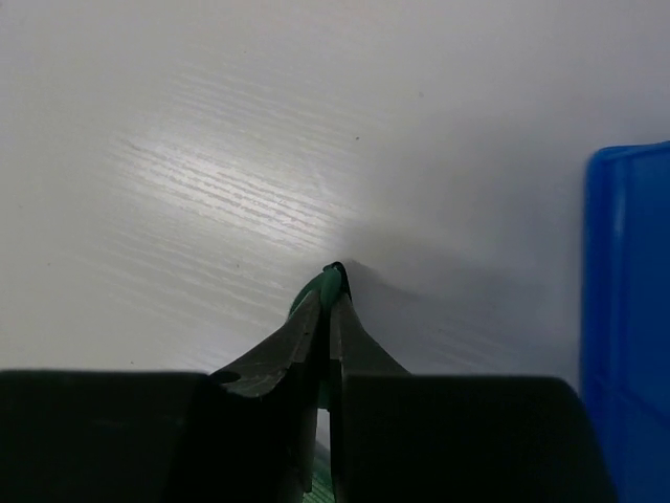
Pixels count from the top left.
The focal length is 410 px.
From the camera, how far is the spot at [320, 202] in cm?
The camera depth at the spot at [320, 202] is 16 cm.

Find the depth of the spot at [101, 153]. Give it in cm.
The z-distance from the camera to the spot at [101, 153] is 17 cm.

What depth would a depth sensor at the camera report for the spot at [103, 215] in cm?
The range from the camera to the spot at [103, 215] is 17 cm.

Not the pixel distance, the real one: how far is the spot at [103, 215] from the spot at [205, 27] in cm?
Measured in 3D, the distance from the spot at [103, 215] to the spot at [205, 27] is 9 cm.

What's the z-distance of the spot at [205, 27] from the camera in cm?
Seen from the camera, the spot at [205, 27] lies at a depth of 16 cm.

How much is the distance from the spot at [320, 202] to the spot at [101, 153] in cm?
Between the spot at [320, 202] and the spot at [101, 153], the distance is 9 cm.

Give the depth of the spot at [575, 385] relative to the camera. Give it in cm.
The range from the camera to the spot at [575, 385] is 16 cm.

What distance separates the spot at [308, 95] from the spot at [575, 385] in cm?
The direct distance between the spot at [308, 95] and the spot at [575, 385] works out to 16 cm.

